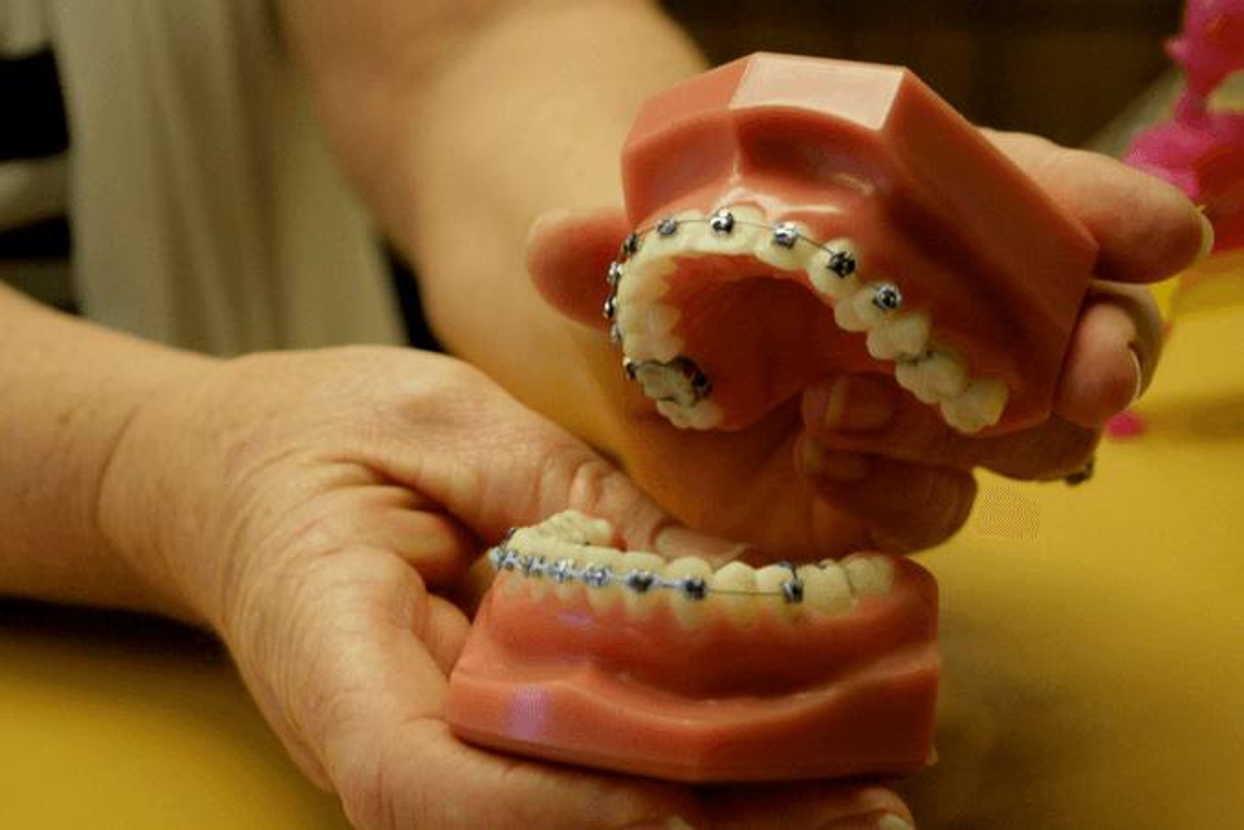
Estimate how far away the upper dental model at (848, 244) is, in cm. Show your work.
Edges: (610, 266), (1093, 266)
Real size ≈ 6.2 cm
Size in pixels = 1093 - 610 = 483 px
Focal length ≈ 3450 px
Depth = focal length · real size / size in pixels = 3450 · 6.2 / 483 = 44.3 cm
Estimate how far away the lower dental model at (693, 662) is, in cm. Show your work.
Edges: (467, 634), (937, 699)
Real size ≈ 6.0 cm
Size in pixels = √((937 - 467)² + (699 - 634)²) = 474 px
Depth = focal length · real size / size in pixels = 3450 · 6.0 / 474 = 43.7 cm
